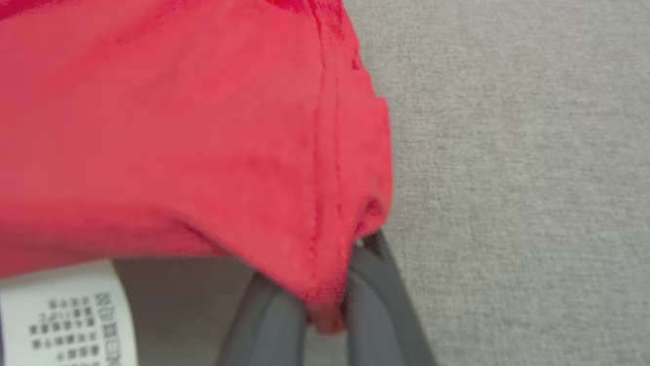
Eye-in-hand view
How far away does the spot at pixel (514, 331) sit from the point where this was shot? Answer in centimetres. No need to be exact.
It's 14cm away.
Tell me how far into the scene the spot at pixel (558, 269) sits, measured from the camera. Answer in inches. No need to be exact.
The camera is 6in from the spot at pixel (558, 269).
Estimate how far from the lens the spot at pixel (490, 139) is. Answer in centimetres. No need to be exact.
The spot at pixel (490, 139) sits about 18cm away.
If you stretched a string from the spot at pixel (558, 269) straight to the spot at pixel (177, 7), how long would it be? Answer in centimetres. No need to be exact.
It comes to 21cm.
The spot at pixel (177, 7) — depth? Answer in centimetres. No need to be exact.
24cm or so.
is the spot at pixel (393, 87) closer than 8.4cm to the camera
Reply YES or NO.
NO.
